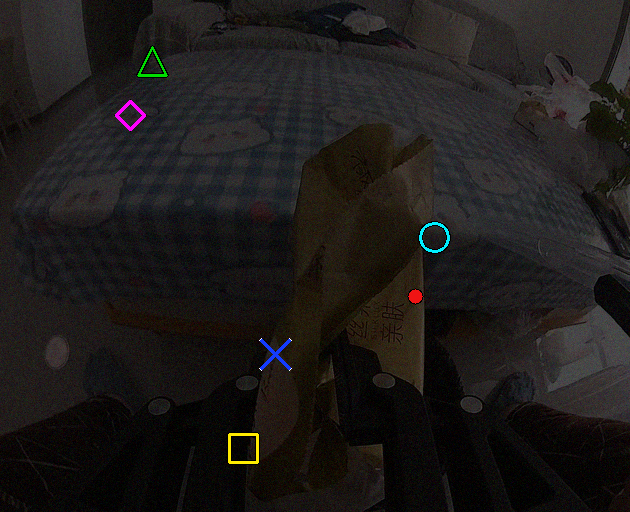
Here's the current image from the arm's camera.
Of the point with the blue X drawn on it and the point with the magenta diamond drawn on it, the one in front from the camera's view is the point with the blue X drawn on it.
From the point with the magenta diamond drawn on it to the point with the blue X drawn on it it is 43 cm.
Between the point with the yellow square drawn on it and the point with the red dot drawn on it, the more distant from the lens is the point with the red dot drawn on it.
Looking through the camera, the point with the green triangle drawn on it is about 88 cm away.
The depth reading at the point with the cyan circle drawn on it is 24 cm.
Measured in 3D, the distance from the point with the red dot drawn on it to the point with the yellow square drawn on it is 11 cm.
